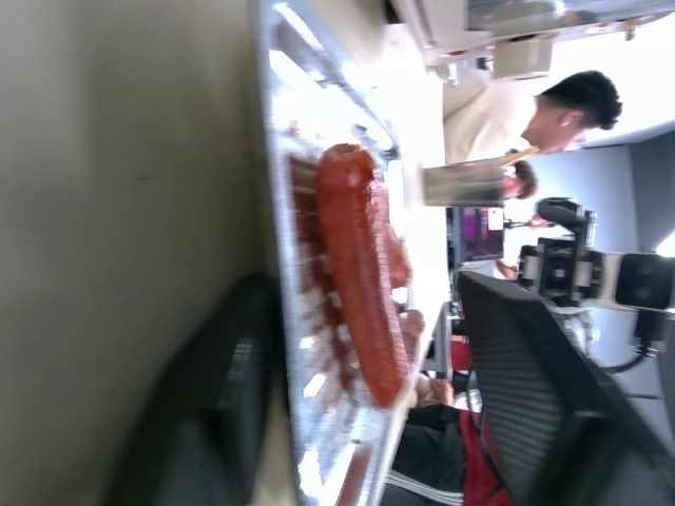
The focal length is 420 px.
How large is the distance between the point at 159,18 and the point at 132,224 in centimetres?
4.0

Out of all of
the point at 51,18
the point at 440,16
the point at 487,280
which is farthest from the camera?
the point at 440,16

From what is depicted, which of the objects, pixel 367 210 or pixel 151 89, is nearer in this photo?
pixel 151 89

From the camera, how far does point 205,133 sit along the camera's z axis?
0.088 meters

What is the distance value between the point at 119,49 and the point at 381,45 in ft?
0.726

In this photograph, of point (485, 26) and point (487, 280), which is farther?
point (485, 26)

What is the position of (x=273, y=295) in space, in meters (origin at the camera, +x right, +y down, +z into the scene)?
(-0.014, 0.009, 0.088)

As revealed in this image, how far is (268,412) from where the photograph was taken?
0.080 meters

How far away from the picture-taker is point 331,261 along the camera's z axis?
0.108 m

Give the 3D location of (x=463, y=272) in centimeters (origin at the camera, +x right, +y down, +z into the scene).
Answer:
(3.1, 0.4, 10.1)

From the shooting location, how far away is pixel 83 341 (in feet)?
0.216

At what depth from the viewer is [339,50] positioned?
13.4 cm

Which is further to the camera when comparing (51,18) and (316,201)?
(316,201)

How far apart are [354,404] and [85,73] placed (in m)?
0.120

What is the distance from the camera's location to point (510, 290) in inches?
3.33

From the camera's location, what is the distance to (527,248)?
38.8 cm

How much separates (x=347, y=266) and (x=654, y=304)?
0.332m

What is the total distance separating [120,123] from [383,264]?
7.0 cm

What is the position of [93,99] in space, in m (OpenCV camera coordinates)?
(-0.040, -0.026, 0.067)

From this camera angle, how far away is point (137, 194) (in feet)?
0.245

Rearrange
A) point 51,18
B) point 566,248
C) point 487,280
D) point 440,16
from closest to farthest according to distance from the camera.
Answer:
point 51,18, point 487,280, point 440,16, point 566,248

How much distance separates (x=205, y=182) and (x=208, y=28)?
0.034m

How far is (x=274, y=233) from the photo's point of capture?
8.5 centimetres
